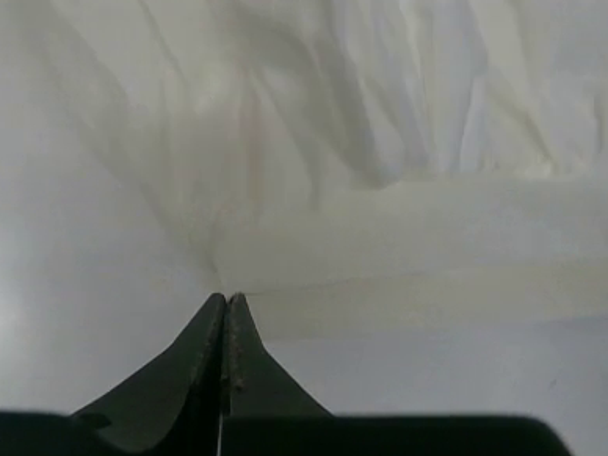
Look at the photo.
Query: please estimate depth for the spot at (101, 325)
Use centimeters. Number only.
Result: 37.2
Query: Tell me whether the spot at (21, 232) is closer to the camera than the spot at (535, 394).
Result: Yep.
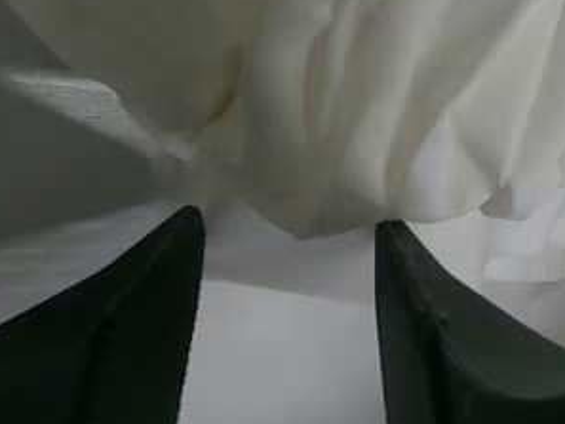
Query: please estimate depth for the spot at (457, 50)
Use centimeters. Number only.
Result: 12.0
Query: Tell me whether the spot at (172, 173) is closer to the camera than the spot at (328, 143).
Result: Nope.
